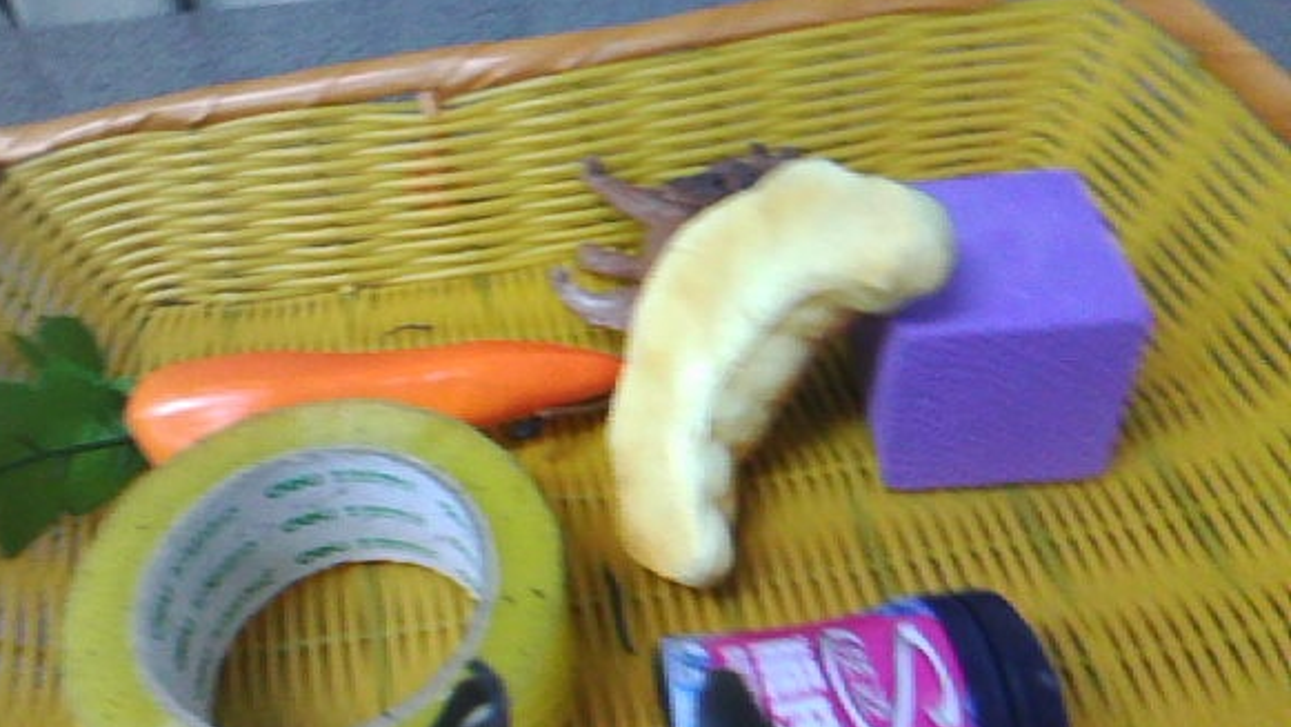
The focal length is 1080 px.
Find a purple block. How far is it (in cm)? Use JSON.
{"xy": [1003, 376], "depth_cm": 27.8}
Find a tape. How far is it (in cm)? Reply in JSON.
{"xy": [394, 483], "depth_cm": 27.9}
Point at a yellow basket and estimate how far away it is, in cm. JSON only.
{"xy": [325, 210], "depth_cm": 37.1}
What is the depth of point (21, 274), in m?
0.342
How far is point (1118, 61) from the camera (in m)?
0.354
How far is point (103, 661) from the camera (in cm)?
23.7
